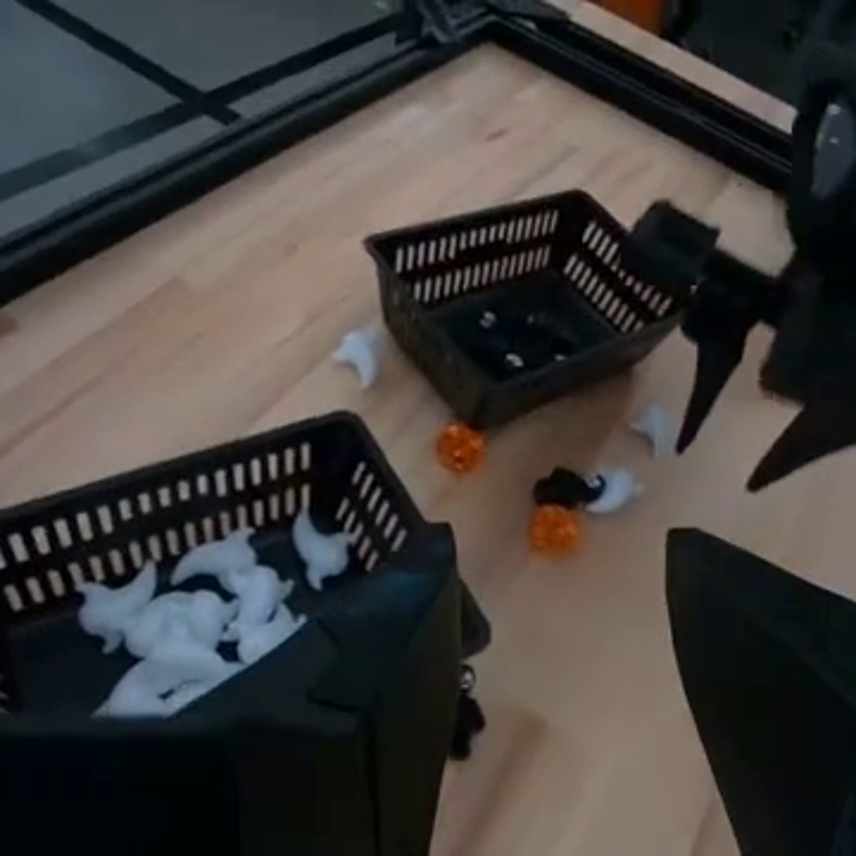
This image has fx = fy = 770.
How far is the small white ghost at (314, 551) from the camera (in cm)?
32.1
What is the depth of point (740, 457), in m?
0.44
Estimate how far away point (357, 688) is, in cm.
6.2
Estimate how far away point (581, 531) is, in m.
0.37
